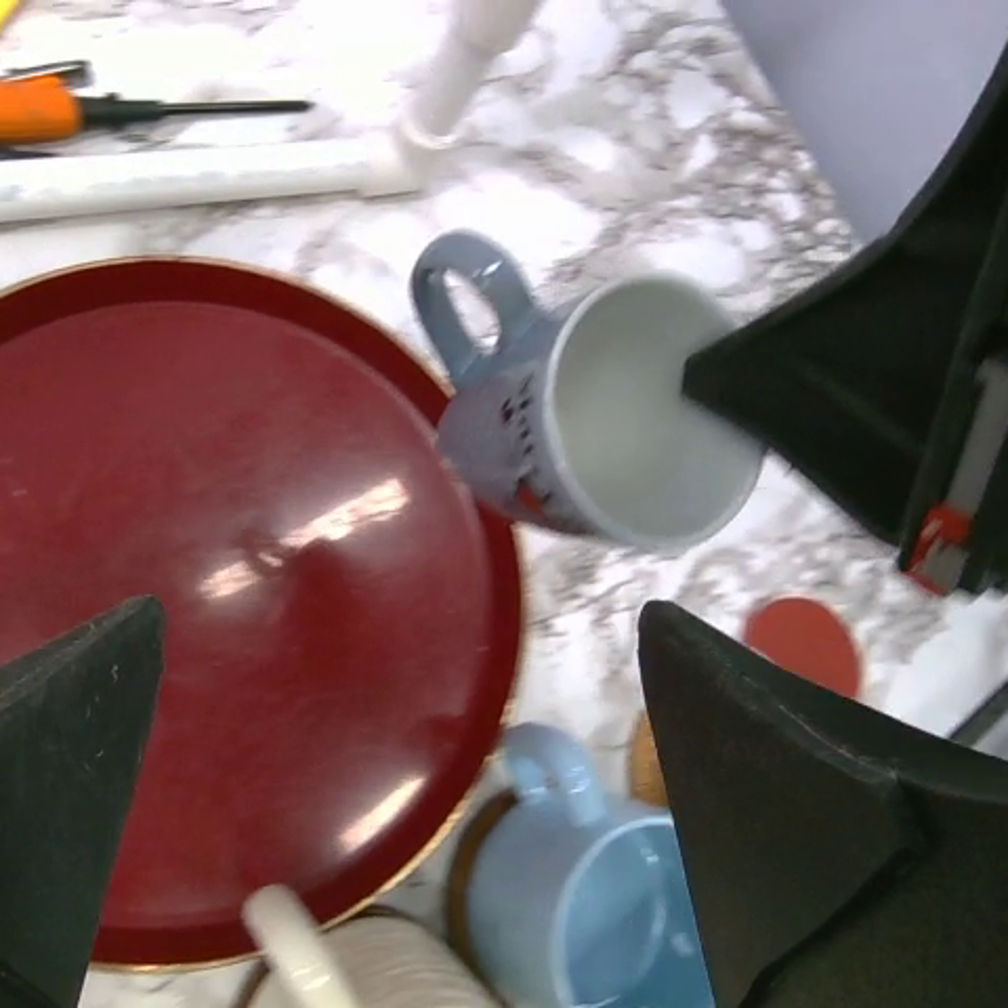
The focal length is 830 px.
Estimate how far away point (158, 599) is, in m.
0.365
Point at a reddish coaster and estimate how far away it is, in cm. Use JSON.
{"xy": [801, 635], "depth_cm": 48.0}
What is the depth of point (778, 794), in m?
0.089
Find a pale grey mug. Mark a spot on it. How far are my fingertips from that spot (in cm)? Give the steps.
Where the fingertips would meet: at (400, 618), depth ≈ 14.9 cm
Pale grey mug: at (624, 477), depth ≈ 22.9 cm
Forward = object depth - fingertip depth = 22.9 - 14.9 = 8.0 cm
Right of the fingertips ≈ 5.9 cm
Down from the fingertips ≈ -2.9 cm
Total distance = sqrt(forward^2 + right^2 + down^2) = sqrt(8.0^2 + 5.9^2 + (-2.9)^2) = 10.4 cm
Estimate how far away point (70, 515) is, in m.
0.360
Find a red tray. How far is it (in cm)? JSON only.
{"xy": [200, 435], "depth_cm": 38.7}
